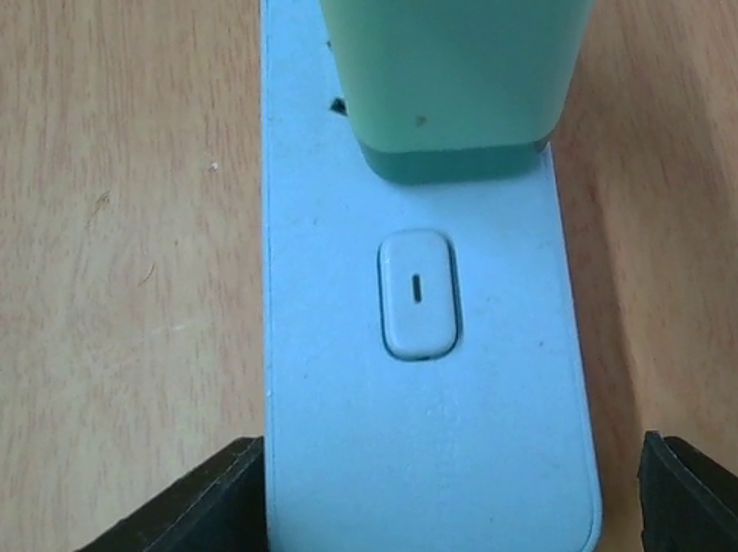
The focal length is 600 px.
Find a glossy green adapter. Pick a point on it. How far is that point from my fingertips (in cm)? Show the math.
Where the fingertips would meet: at (457, 470), depth ≈ 9.5 cm
Glossy green adapter: at (455, 0), depth ≈ 5.1 cm
Forward = object depth - fingertip depth = 5.1 - 9.5 = -4.4 cm
Right of the fingertips ≈ 0.0 cm
Down from the fingertips ≈ -5.6 cm
Total distance = √(forward² + right² + down²) = √((-4.4)² + 0.0² + (-5.6)²) = 7.1 cm
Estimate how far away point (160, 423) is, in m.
0.11
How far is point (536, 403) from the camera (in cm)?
8.0
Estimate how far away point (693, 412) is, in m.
0.11
